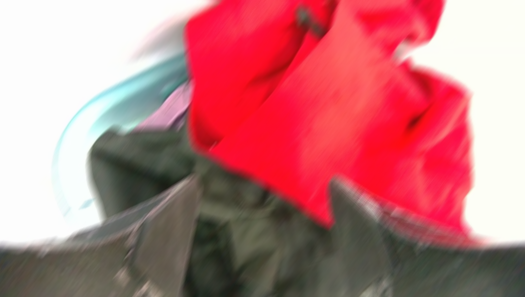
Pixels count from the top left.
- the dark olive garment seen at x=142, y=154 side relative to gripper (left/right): left
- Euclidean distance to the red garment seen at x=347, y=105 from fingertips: 11.2 centimeters
